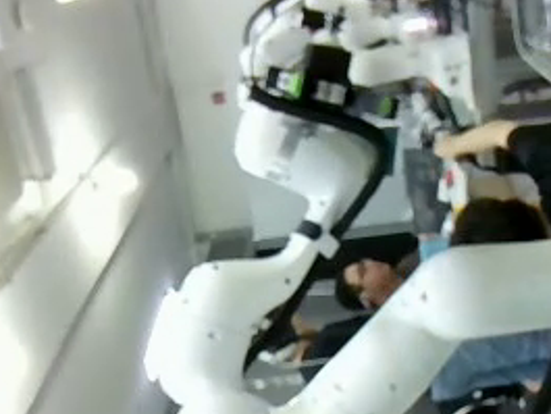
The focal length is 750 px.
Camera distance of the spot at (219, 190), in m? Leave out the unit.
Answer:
5.858
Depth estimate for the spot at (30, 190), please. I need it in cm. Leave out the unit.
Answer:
332.4
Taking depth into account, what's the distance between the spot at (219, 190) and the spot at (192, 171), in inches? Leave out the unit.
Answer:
10.0
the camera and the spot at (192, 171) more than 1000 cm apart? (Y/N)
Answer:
N
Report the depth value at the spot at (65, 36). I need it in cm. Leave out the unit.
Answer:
394.2
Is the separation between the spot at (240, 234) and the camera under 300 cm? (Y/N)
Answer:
N
